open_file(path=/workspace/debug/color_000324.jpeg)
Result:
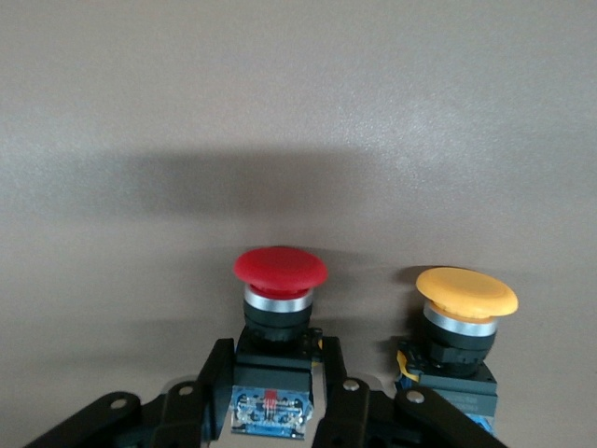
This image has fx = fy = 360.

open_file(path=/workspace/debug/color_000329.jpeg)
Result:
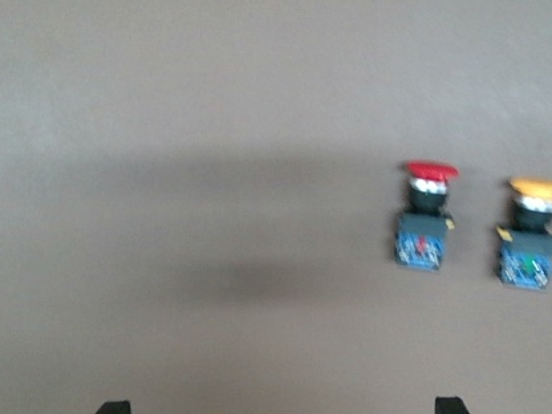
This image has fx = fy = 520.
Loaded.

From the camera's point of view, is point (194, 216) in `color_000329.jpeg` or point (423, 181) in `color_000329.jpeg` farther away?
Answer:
Point (194, 216) in `color_000329.jpeg`
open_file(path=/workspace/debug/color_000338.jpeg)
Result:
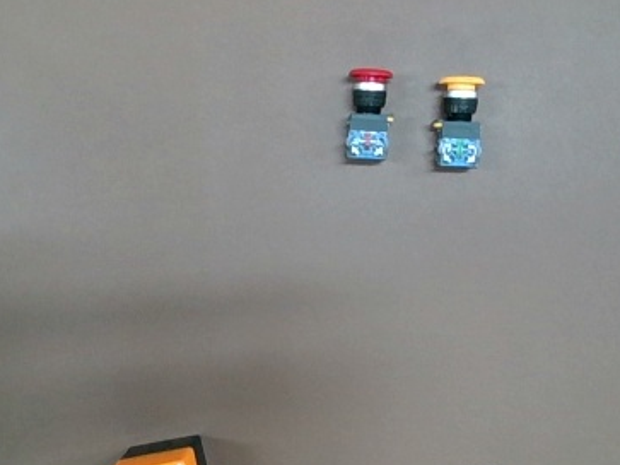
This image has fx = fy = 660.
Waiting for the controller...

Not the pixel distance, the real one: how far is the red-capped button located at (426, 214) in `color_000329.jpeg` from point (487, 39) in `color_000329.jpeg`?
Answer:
About 13 cm
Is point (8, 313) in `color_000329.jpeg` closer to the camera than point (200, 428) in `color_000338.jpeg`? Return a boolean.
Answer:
True
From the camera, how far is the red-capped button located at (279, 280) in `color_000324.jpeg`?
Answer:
About 13 cm
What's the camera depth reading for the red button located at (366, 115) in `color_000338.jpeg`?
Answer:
About 56 cm
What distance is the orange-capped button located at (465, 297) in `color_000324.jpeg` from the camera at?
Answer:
About 14 cm
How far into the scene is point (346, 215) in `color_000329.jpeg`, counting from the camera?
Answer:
About 40 cm
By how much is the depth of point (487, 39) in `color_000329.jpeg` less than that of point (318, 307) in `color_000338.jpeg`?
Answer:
24 cm
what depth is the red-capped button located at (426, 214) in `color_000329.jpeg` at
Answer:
About 37 cm
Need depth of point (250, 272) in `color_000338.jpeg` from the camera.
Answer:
About 60 cm
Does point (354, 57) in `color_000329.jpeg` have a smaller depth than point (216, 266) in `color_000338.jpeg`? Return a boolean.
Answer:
True
